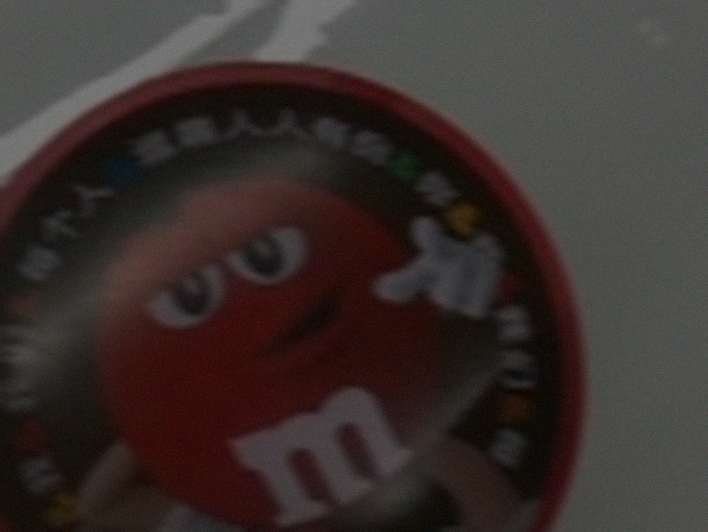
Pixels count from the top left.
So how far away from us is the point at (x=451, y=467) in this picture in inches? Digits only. 4.4
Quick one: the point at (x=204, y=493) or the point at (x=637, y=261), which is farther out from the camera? point at (x=637, y=261)
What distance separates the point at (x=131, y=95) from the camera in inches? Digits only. 4.6
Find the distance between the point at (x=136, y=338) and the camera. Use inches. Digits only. 4.3
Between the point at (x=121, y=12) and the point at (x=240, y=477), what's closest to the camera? point at (x=240, y=477)
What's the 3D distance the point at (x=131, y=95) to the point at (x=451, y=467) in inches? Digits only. 2.0
